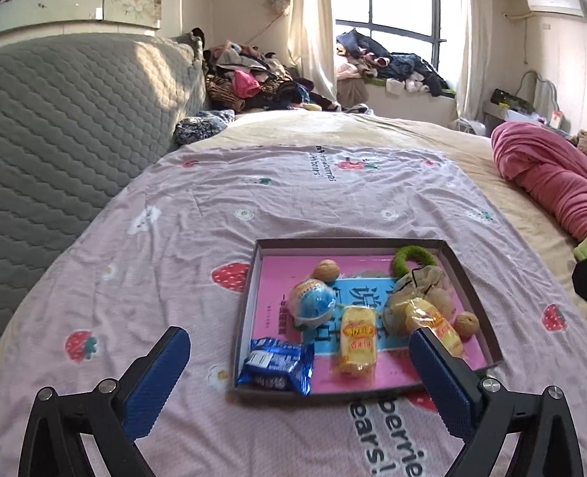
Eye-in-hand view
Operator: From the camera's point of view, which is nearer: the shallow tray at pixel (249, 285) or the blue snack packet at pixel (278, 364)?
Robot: The blue snack packet
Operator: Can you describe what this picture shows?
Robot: A two-fingered gripper reaches towards a dark-rimmed tray of packets and other small items on a bed, with piles of clothes near a window behind it.
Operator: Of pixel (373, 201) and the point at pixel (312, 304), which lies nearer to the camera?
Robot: The point at pixel (312, 304)
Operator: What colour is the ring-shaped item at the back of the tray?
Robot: Green
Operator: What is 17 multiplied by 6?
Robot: 102
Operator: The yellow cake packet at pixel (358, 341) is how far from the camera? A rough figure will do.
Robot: Approx. 25 cm
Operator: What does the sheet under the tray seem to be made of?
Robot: Fabric
